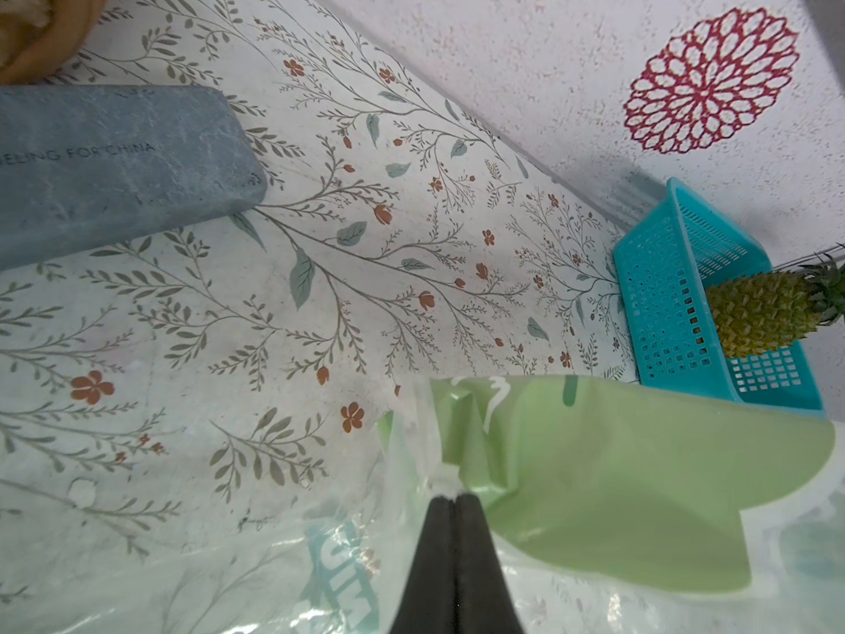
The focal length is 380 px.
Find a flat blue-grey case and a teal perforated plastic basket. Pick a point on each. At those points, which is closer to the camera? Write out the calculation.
Flat blue-grey case: pixel (77, 177), depth ≈ 17.6 cm
Teal perforated plastic basket: pixel (667, 309), depth ≈ 44.6 cm
Compare the depths: 17.6 < 44.6
Answer: flat blue-grey case
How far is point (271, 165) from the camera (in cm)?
27.1
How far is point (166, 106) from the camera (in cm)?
20.9
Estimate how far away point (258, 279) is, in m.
0.242
